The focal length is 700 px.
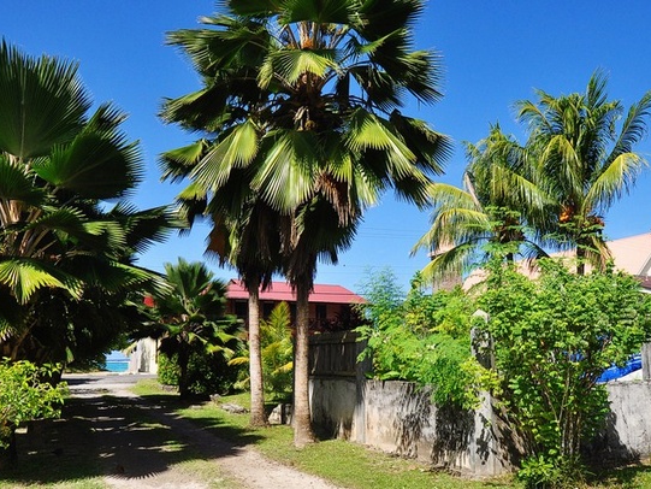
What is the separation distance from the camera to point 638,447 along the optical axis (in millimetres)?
9409

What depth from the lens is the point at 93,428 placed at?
1662 cm

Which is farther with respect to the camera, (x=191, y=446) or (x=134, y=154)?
(x=191, y=446)

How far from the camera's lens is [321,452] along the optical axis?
11.6 m

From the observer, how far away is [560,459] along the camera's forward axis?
7.75m

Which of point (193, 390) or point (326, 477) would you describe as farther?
point (193, 390)

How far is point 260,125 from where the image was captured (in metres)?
12.8

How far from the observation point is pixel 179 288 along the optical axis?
2485 cm

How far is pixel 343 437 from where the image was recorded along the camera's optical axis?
1307cm

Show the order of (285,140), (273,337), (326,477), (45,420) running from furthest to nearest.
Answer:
(273,337) > (45,420) > (285,140) > (326,477)

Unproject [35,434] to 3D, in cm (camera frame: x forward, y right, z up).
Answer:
(1303, -533, -348)

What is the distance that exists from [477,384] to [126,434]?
9575 mm

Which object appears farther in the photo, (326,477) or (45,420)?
(45,420)

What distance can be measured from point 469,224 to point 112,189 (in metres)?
8.56

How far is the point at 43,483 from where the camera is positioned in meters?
9.70

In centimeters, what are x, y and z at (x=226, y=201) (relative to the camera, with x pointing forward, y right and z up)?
(1252, -175, 76)

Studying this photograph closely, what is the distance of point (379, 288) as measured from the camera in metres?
11.0

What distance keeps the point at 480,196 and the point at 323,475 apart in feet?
36.4

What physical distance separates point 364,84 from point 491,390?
6424 mm

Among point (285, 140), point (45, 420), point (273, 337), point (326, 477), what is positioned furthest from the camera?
point (273, 337)

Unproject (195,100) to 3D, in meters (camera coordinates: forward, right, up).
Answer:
(12.52, -2.30, 2.55)

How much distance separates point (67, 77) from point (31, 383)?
4.41 metres

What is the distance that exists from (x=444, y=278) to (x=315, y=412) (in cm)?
608
